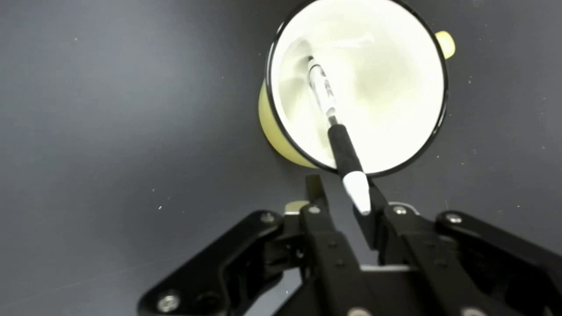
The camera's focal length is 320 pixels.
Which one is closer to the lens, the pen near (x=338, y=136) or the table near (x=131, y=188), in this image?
The pen.
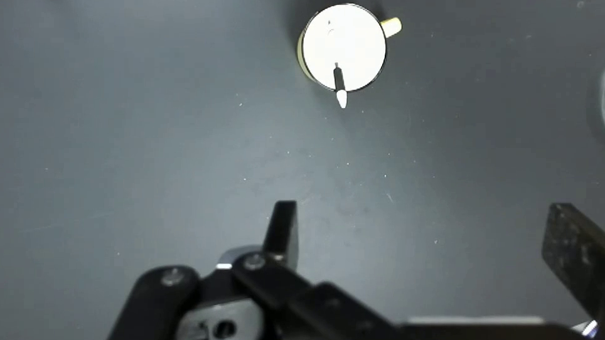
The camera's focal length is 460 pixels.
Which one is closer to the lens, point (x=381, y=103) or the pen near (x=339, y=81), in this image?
The pen near (x=339, y=81).
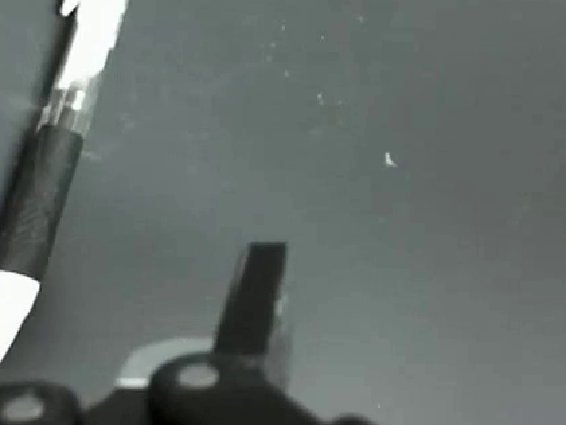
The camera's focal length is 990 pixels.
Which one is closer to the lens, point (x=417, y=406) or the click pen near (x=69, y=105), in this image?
The click pen near (x=69, y=105).
